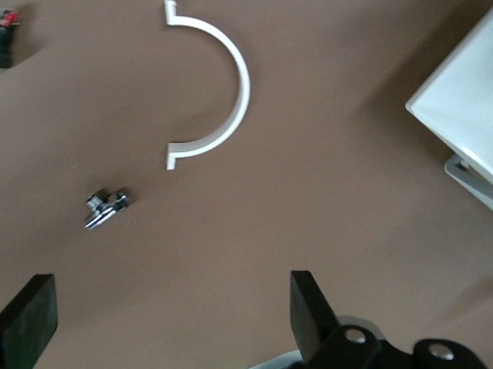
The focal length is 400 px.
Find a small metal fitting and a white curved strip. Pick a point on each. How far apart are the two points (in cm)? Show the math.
Small metal fitting: pixel (102, 203), depth ≈ 49.3 cm
White curved strip: pixel (178, 149), depth ≈ 47.4 cm
Offset in the image plane ≈ 11.7 cm
Depth offset = 49.3 - 47.4 = 1.9 cm
Distance = √(offset in the image plane² + depth offset²) = √(11.7² + 1.9²) = 11.9 cm
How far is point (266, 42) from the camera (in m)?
0.451
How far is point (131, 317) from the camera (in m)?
0.572
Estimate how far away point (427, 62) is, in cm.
47.3
